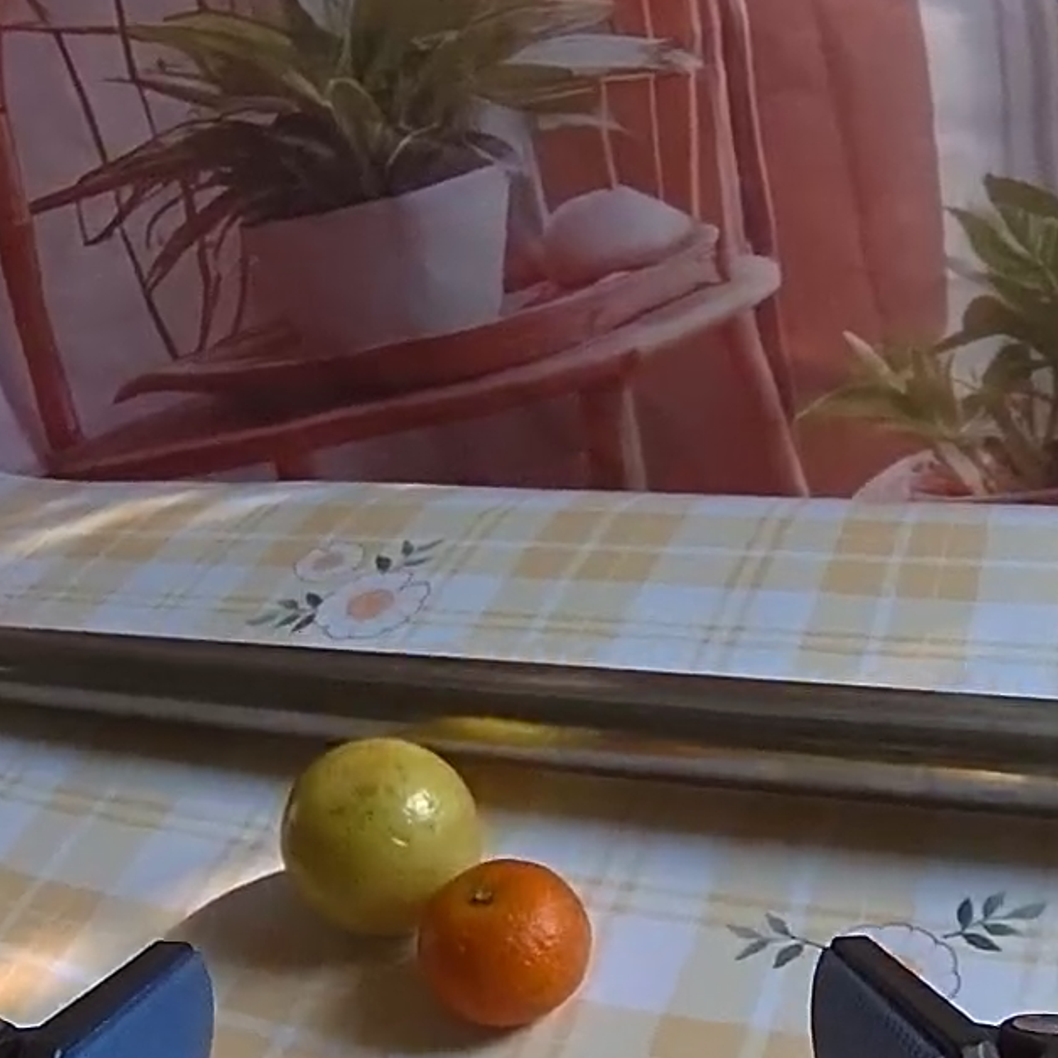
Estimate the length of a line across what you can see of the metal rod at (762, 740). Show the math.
Real span ≈ 2.7 cm
Opposite edges: (759, 789), (767, 679)
Apparent span = √((767 - 759)² + (789 - 679)²) = 110 px
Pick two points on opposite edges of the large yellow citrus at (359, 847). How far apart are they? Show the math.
Real span ≈ 4.6 cm
Opposite edges: (307, 900), (444, 763)
Apparent span = √((444 - 307)² + (900 - 763)²) = 194 px
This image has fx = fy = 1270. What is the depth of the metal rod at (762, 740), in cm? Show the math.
Depth = focal length · real span / apparent span = 1270 · 2.7 / 110 = 31.2 cm
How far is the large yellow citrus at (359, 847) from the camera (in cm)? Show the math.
Depth = focal length · real span / apparent span = 1270 · 4.6 / 194 = 30.1 cm
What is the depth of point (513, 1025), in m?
0.274
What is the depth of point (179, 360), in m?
0.661
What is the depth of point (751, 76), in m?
0.631
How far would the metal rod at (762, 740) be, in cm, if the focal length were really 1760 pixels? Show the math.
Depth = focal length · real span / apparent span = 1760 · 2.7 / 110 = 43.2 cm
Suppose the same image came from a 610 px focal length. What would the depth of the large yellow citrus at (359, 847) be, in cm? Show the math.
Depth = focal length · real span / apparent span = 610 · 4.6 / 194 = 14.5 cm
